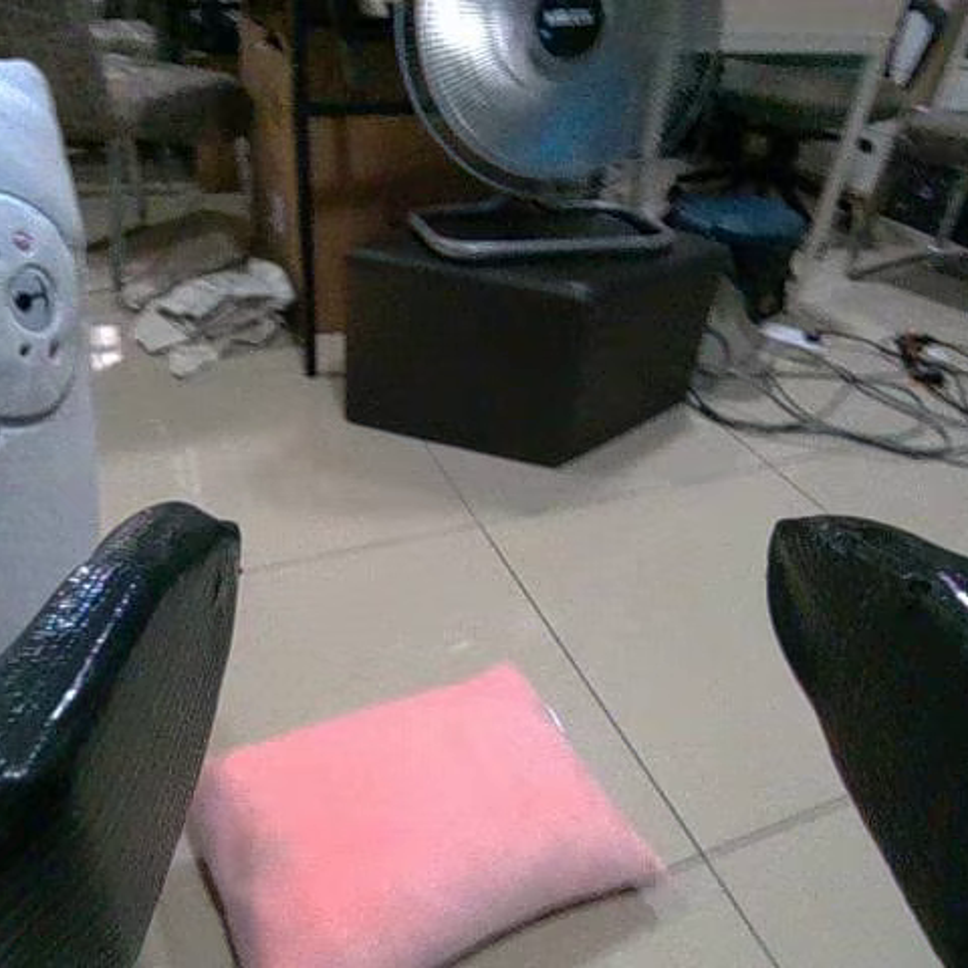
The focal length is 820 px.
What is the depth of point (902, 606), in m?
0.076
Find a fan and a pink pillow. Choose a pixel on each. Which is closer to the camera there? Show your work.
Fan: at (555, 81), depth ≈ 110.5 cm
Pink pillow: at (414, 815), depth ≈ 66.5 cm
Comparison: 66.5 < 110.5
Closer: pink pillow
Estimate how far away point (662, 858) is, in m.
0.760
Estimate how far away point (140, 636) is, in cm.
7.0
